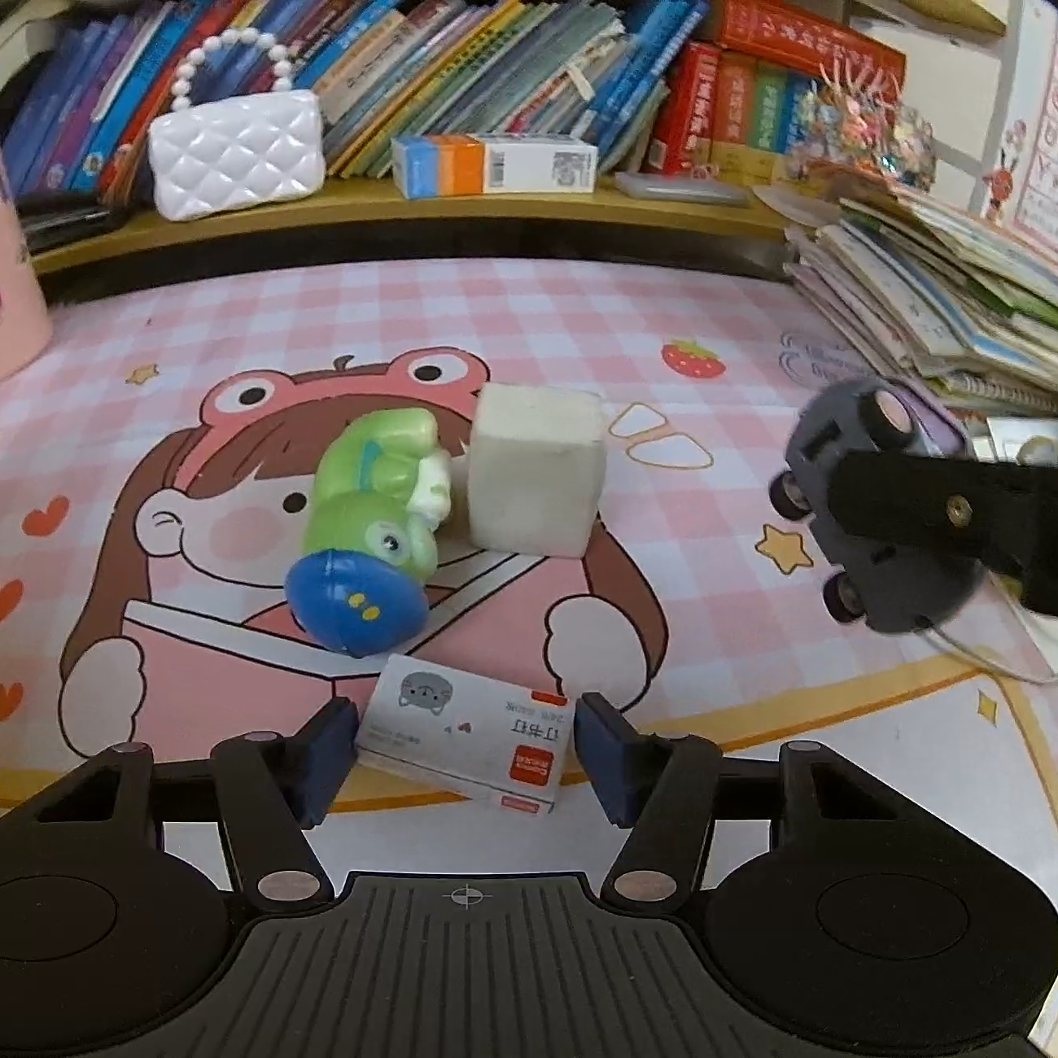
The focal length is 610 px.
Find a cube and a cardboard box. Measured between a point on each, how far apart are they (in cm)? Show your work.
Cube: pixel (536, 461), depth ≈ 18.1 cm
Cardboard box: pixel (464, 732), depth ≈ 15.1 cm
Difference across the image ≈ 7.7 cm
Depth difference = 18.1 - 15.1 = 3.0 cm
Distance = √(difference across the image² + depth difference²) = √(7.7² + 3.0²) = 8.3 cm
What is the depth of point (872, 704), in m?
0.173
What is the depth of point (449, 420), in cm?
26.2
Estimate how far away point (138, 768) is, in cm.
8.1
